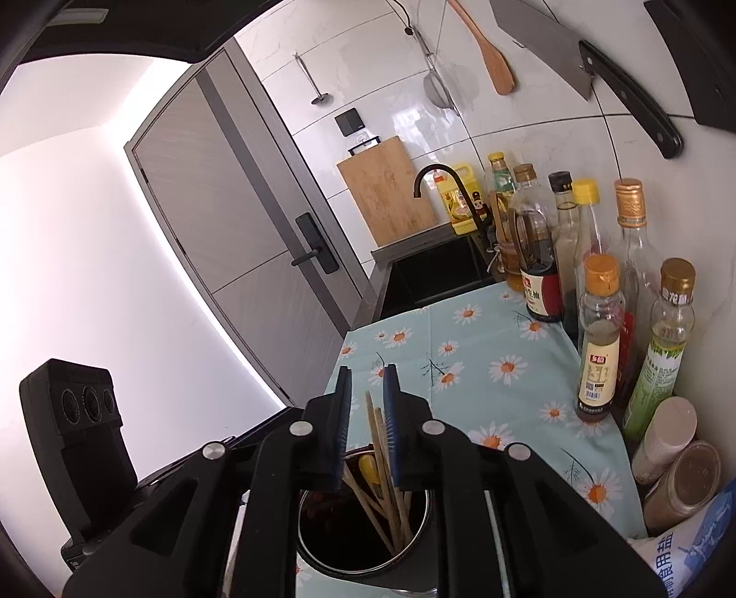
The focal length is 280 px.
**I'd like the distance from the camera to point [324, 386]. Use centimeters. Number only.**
162.2

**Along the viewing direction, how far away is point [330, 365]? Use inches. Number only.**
59.9

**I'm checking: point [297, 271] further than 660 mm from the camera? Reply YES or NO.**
YES

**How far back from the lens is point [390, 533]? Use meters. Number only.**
0.176

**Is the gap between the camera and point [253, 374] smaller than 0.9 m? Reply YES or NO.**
NO

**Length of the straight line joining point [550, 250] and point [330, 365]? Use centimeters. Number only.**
132.7

